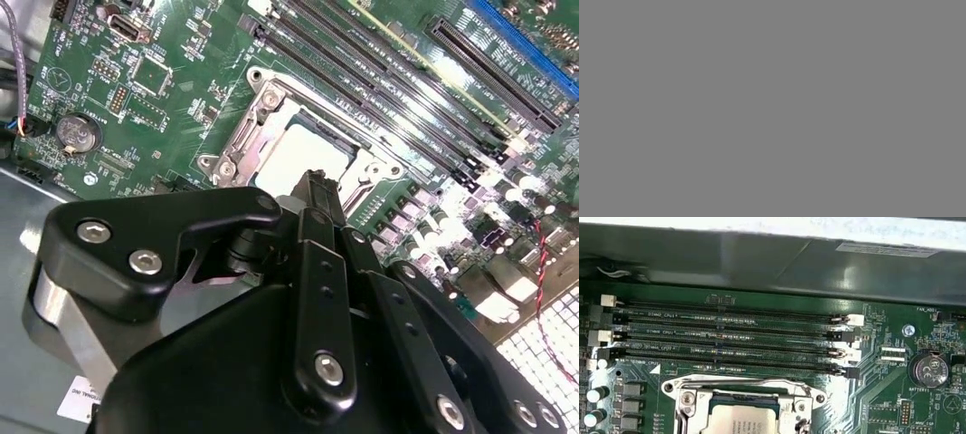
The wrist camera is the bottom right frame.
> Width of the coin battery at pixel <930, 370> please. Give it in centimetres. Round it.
2
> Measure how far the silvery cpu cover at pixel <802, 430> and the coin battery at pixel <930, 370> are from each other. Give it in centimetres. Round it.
9
